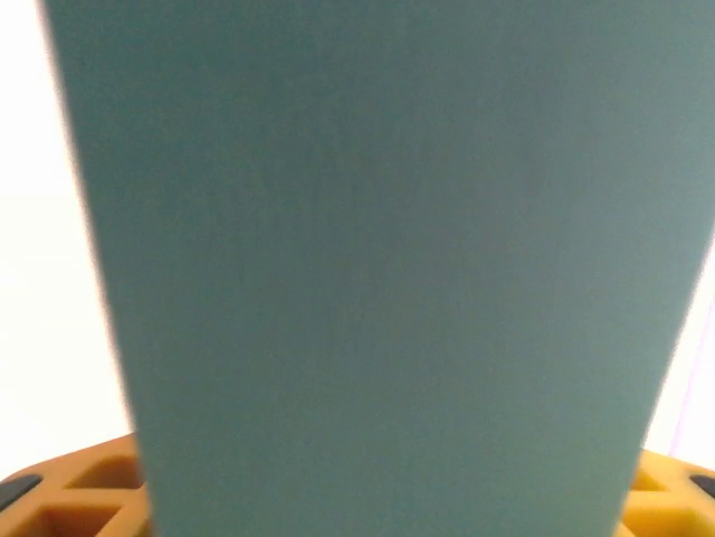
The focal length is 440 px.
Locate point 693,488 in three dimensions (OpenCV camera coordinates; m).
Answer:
(0.047, 0.031, 0.061)

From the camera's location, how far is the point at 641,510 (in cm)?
5.8

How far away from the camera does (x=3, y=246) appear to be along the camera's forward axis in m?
0.27

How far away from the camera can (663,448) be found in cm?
52.7

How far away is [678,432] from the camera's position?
1.731 ft

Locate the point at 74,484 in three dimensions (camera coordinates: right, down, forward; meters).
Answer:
(-0.041, 0.031, 0.063)

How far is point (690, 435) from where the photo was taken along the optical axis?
517 millimetres

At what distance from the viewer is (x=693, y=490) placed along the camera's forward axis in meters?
0.06

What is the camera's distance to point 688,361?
461 millimetres

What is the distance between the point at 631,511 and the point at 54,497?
0.08 metres

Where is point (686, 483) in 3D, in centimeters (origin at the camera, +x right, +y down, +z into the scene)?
(4.7, 3.1, 6.2)

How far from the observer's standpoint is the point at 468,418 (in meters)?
0.05

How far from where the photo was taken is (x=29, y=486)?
6.3 cm

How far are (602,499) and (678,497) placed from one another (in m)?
0.02
